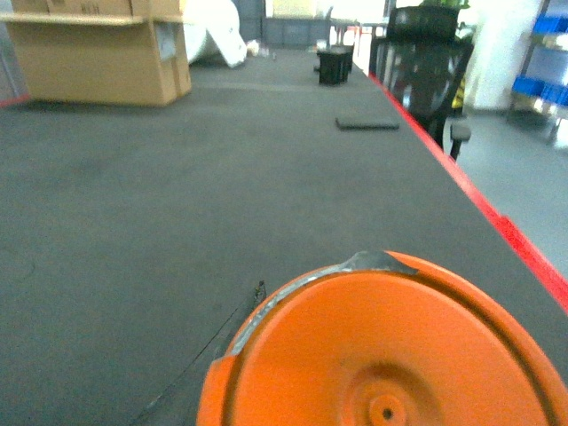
> How far back from the lens is the orange cap at (390, 351)?
A. 4.0 centimetres
B. 7.8 centimetres
B. 7.8 centimetres
> Does the gap between the lens and the point at (33, 58) exceed 210 centimetres?
A. No
B. Yes
A. No
> How far is the point at (420, 233) from where the picture was taken?
A. 257.1 centimetres
B. 54.0 centimetres
C. 117.9 centimetres
B. 54.0 centimetres
> Given 20 centimetres, is the point at (372, 371) nearer the camera than that?
A. Yes
B. No
A. Yes
> What is the distance between the camera and the point at (246, 371)?
A. 31.0 centimetres
B. 62.5 centimetres
C. 15.4 centimetres
D. 7.7 centimetres
D. 7.7 centimetres
> Looking at this photo, what's the depth of the point at (197, 139)?
A. 87.8 centimetres
B. 182.1 centimetres
A. 87.8 centimetres
> how far the point at (33, 58) from the orange cap at (390, 351)
A. 141.0 centimetres
B. 65.3 centimetres
A. 141.0 centimetres
> What distance is there between the point at (251, 220) and the point at (372, 371)?
A. 49.0 centimetres
B. 92.0 centimetres
A. 49.0 centimetres
